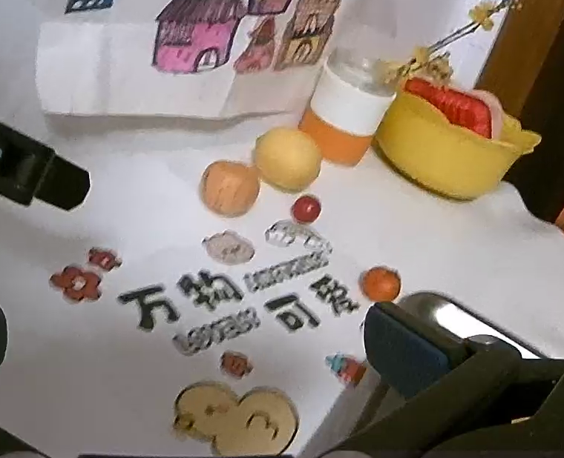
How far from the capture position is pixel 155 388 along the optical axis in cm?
28.6

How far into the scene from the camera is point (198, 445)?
26.8 cm

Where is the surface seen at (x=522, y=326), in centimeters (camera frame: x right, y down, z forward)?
(22.7, 9.4, 48.3)

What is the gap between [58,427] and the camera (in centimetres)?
24.1

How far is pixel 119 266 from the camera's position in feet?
1.146

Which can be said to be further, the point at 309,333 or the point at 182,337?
the point at 309,333

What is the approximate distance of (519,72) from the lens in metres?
0.698

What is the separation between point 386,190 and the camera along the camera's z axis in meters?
0.600

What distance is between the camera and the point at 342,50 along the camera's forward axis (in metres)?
0.582

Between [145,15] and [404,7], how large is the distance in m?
0.365

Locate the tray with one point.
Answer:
[438,311]

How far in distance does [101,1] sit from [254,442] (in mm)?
312

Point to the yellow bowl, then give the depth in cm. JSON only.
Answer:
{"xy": [446, 150], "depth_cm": 58.2}

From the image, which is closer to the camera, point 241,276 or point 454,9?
point 241,276

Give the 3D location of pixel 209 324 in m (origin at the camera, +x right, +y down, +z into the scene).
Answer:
(-0.044, 0.060, 0.341)

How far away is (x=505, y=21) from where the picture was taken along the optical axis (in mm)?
692

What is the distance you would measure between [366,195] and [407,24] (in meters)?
0.246

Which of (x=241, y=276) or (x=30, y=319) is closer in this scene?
(x=30, y=319)

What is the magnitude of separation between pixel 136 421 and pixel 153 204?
19.6 centimetres
